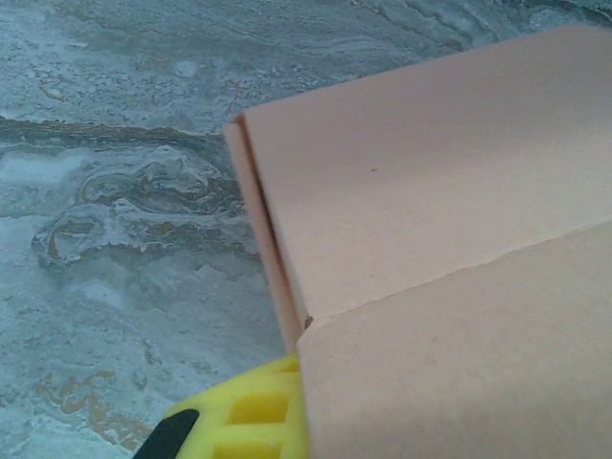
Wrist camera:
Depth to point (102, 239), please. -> approx. 15.9 centimeters
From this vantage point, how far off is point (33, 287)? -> approx. 15.0 centimeters
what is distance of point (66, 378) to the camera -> approx. 14.3 centimeters
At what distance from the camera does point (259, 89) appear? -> approx. 19.0 centimeters
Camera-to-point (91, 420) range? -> approx. 14.0 centimeters
